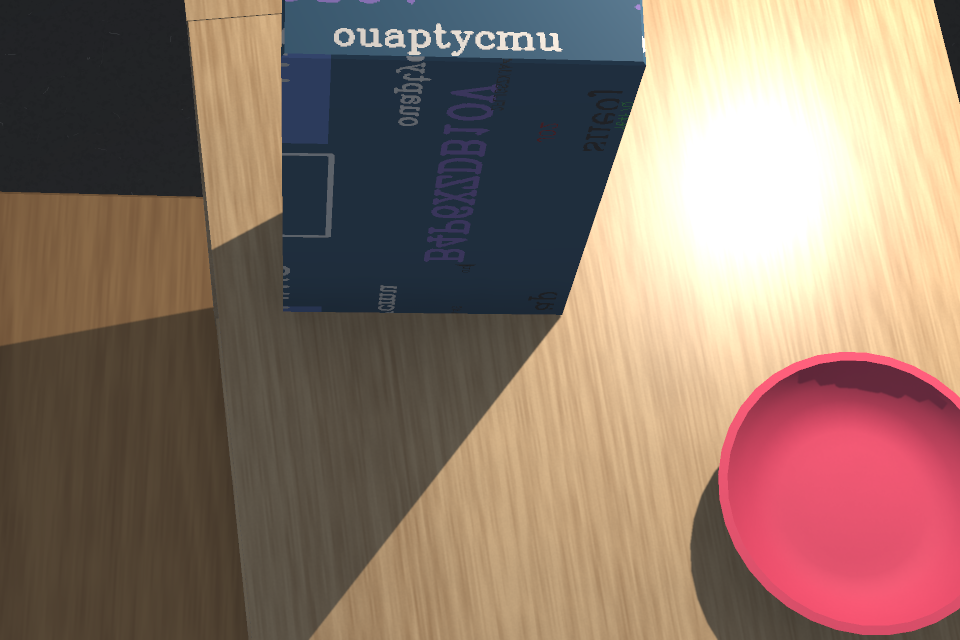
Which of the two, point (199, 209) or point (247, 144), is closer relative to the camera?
point (247, 144)

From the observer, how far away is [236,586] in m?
0.94

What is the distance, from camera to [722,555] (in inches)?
25.93

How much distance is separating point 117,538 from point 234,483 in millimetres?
60

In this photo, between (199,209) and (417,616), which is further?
(199,209)

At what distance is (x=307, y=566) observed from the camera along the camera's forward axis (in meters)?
0.65

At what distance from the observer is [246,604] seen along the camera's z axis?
36.52 inches

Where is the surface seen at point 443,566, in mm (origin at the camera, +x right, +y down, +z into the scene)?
(-12, 79, 649)

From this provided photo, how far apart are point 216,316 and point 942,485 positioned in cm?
41.9

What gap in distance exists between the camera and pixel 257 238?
68.5cm

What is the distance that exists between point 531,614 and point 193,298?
39.3 centimetres

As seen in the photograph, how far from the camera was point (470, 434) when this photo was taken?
2.186 ft

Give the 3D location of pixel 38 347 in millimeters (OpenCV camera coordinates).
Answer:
(-212, 13, 975)

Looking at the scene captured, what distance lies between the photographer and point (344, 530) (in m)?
0.65

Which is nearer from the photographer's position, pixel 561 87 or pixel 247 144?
pixel 561 87

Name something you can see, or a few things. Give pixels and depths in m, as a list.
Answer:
- box (448,149): 0.565 m

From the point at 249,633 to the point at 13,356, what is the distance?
7.07 inches

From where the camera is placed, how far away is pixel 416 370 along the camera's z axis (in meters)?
0.67
